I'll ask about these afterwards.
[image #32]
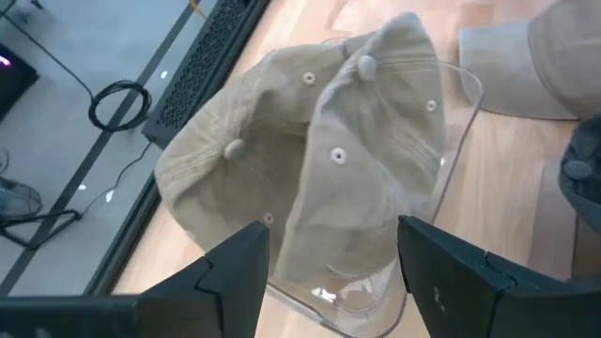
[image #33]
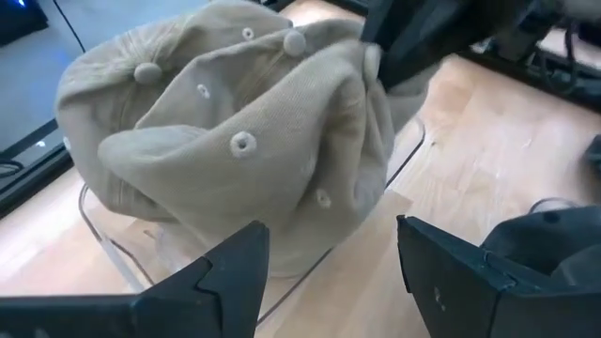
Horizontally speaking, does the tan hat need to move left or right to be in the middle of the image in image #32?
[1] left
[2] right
1
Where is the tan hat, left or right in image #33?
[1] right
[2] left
2
